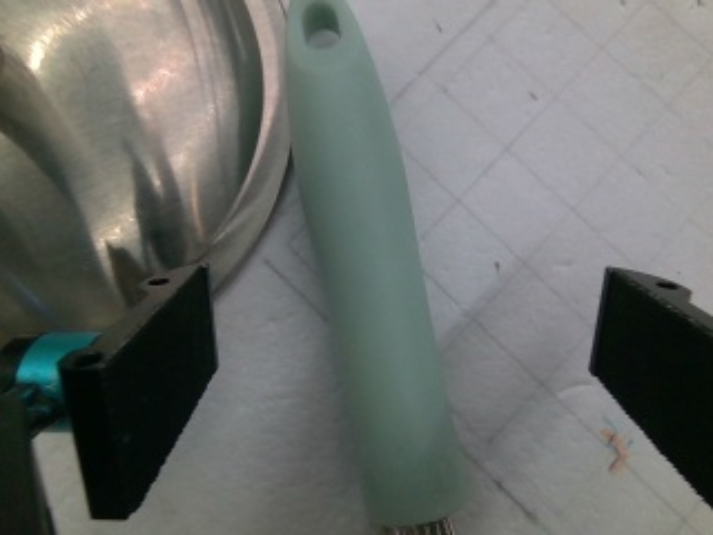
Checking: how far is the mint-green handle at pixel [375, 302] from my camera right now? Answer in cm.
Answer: 10.3cm
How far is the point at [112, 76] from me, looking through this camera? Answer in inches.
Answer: 5.0in
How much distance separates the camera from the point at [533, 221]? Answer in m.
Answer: 0.126m
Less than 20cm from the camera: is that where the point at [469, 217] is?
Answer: yes
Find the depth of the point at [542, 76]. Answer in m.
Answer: 0.131m
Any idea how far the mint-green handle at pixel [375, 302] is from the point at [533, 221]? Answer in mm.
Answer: 52mm
